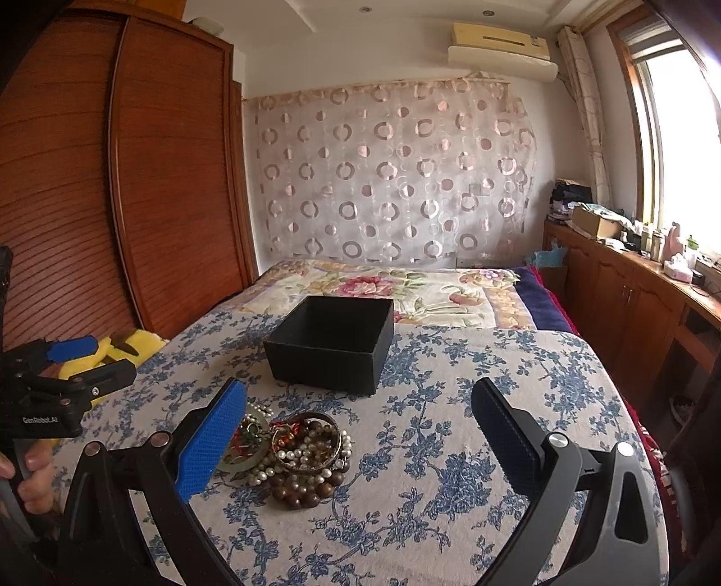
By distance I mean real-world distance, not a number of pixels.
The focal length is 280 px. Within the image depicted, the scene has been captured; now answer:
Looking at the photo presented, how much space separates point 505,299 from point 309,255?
1.69 meters

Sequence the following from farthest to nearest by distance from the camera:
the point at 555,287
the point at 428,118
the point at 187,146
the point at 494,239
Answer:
the point at 494,239
the point at 428,118
the point at 555,287
the point at 187,146

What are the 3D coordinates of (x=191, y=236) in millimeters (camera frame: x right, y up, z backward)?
(-724, 292, -1019)

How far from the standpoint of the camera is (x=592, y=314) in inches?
46.82

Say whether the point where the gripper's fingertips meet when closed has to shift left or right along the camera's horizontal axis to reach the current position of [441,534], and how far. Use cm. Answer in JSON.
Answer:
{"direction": "right", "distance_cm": 5.8}

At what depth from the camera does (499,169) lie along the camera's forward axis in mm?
1716

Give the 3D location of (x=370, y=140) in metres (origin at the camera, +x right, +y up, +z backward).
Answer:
(0.086, 1.241, -1.847)

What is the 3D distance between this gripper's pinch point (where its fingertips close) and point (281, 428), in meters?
0.14

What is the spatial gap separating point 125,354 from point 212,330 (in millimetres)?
344

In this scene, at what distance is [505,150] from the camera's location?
1.64 meters

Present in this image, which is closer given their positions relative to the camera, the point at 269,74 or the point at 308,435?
the point at 308,435

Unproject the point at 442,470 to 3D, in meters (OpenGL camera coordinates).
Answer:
(0.070, -0.139, -0.194)

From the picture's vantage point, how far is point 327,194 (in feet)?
6.86

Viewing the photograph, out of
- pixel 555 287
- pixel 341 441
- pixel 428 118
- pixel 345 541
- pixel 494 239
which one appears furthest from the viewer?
pixel 494 239

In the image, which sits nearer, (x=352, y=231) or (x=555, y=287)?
(x=555, y=287)

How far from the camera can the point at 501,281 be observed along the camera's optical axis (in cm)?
126.3

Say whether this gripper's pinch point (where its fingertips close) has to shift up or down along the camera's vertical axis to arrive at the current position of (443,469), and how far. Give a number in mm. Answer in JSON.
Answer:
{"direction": "down", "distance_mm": 102}

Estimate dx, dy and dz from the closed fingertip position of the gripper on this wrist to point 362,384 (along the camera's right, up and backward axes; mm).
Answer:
(2, -48, -153)

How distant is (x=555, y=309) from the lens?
948 mm

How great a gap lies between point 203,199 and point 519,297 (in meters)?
1.50

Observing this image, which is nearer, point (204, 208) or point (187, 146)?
point (187, 146)

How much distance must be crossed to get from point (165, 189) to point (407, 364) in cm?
108.3

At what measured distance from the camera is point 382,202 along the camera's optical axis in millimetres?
2038

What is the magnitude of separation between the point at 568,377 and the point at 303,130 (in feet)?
7.59

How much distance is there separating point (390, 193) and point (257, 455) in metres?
2.07

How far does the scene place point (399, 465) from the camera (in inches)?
8.08

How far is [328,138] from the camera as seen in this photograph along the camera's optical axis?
6.190ft
